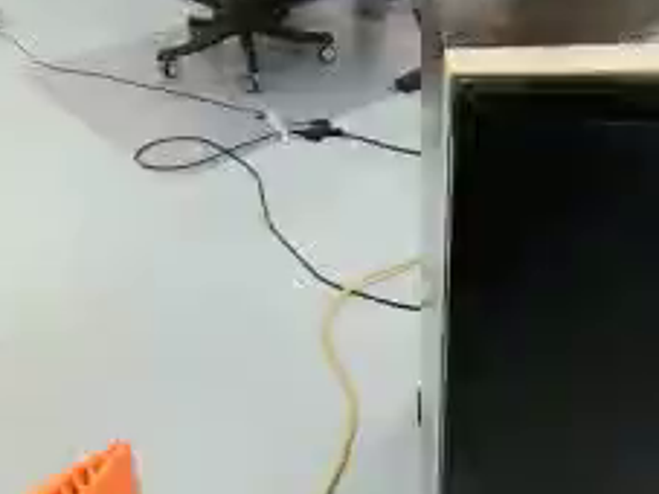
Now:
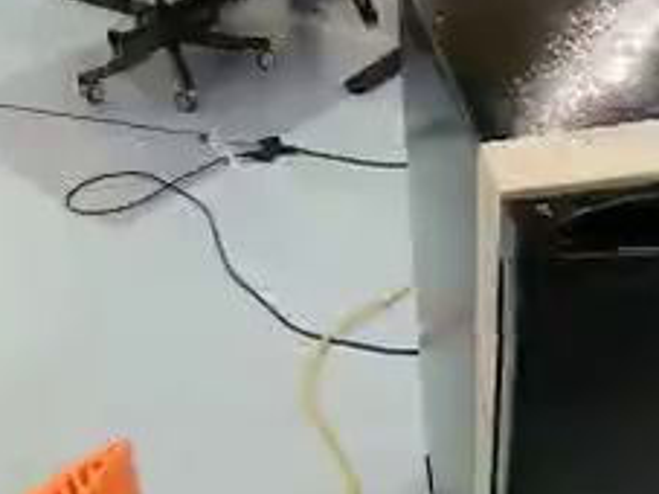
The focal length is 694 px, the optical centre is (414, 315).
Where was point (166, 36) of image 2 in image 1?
[240, 25]
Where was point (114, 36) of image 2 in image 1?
[193, 21]
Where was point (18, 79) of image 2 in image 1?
[104, 51]
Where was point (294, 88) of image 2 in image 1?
[348, 81]
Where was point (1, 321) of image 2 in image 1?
[68, 247]
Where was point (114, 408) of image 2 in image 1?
[157, 325]
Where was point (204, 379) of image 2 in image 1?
[237, 311]
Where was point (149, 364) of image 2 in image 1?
[191, 295]
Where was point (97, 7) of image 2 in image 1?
out of view
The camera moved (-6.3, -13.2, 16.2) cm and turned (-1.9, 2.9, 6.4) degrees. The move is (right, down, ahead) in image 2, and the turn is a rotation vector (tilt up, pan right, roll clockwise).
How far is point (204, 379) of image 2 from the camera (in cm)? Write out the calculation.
Match in image 1: (237, 311)
Lens distortion: small
Corrected for the turn = (237, 311) rotated by (1.9, -2.9, -6.4) degrees = (198, 310)
Disparity in y = 310 - 379 = -69 px
Pixels from centre = 310 - 315 = -5 px
Depth = (focal length * move down - pixels from centre * move ahead) / disparity = (694 * (-13.2) - (-5) * 16.2) / (-69) = (-9160.8 - (-81)) / (-69) = -9079.8 / (-69) = 131.6 cm
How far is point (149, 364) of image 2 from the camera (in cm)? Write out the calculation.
Match in image 1: (191, 295)
Lens distortion: small
Corrected for the turn = (191, 295) rotated by (1.9, -2.9, -6.4) degrees = (149, 299)
Disparity in y = 299 - 364 = -65 px
Pixels from centre = 299 - 315 = -16 px
Depth = (focal length * move down - pixels from centre * move ahead) / disparity = (694 * (-13.2) - (-16) * 16.2) / (-65) = (-9160.8 - (-259.2)) / (-65) = -8901.6 / (-65) = 136.9 cm
